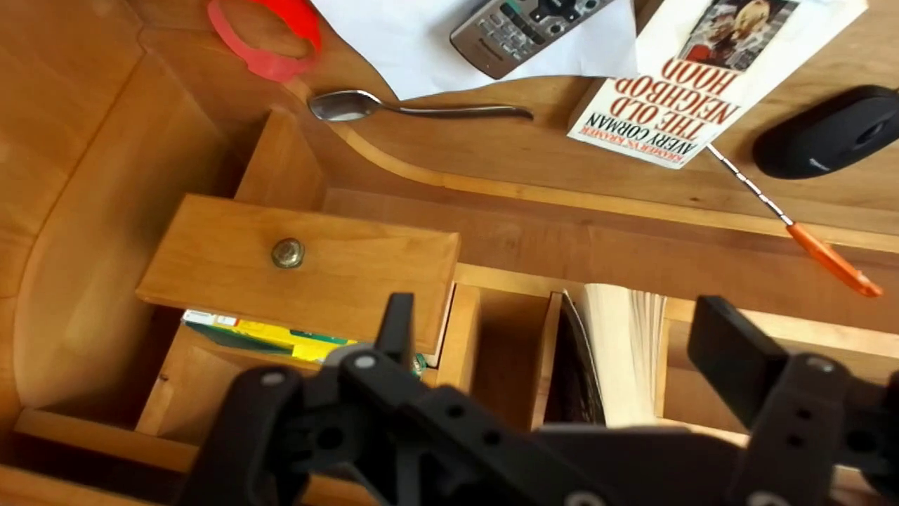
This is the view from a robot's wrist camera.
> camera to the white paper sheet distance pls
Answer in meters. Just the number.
0.395
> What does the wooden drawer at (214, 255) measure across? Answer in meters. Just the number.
0.081
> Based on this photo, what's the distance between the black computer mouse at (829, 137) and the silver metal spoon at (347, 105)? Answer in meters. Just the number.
0.384
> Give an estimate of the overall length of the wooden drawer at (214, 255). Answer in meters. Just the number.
0.203
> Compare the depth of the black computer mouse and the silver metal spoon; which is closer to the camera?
black computer mouse
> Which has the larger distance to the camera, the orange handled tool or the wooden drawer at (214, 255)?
orange handled tool
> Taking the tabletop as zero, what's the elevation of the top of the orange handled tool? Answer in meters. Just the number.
0.083
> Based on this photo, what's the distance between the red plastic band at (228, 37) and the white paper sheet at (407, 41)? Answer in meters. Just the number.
0.152
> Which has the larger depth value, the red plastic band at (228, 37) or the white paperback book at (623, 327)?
red plastic band
